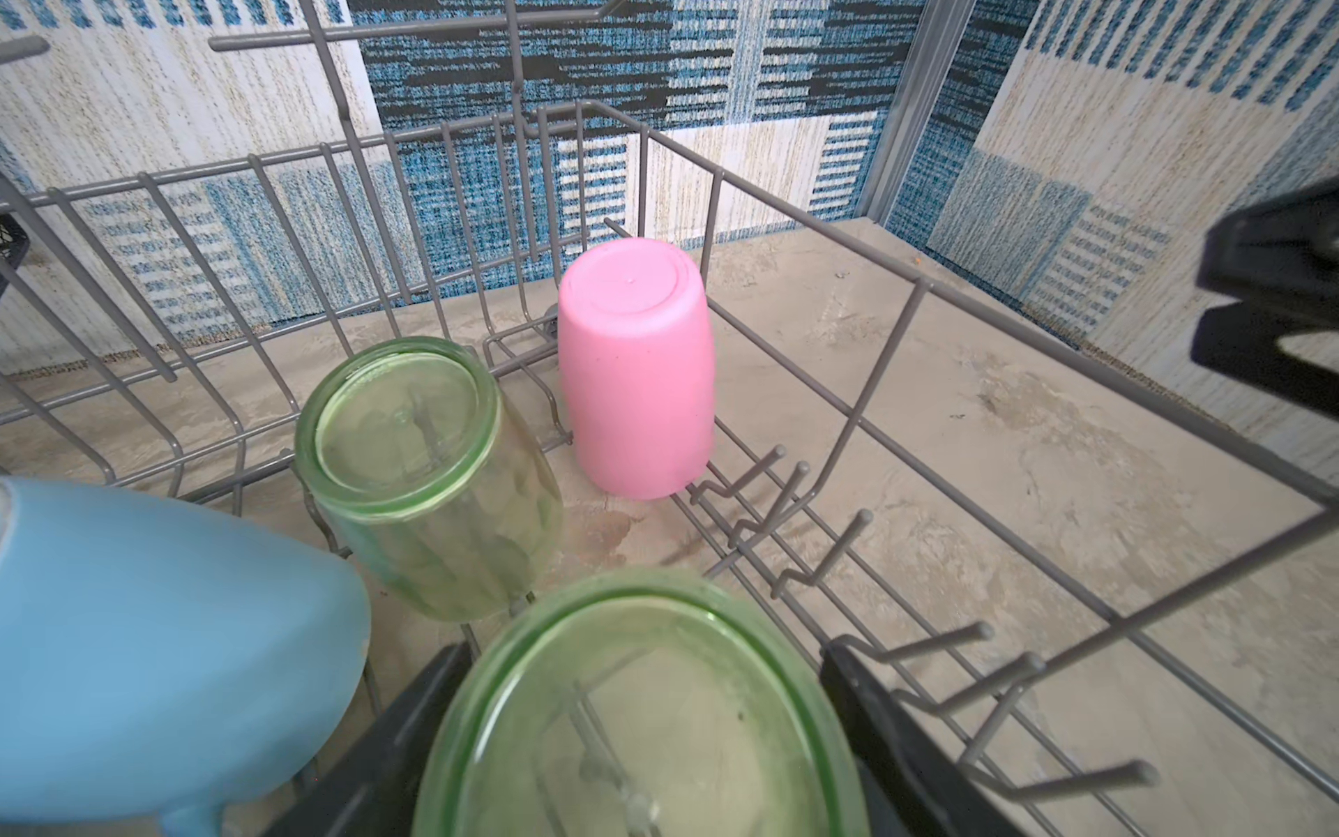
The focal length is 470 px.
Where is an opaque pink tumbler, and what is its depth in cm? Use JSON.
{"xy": [634, 326], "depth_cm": 17.5}
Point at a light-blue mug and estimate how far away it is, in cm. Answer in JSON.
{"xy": [183, 629], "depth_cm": 12.2}
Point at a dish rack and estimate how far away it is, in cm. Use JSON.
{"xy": [997, 687], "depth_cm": 13.1}
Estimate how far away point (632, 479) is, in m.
0.23
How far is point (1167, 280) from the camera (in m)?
0.41
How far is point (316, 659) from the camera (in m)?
0.16
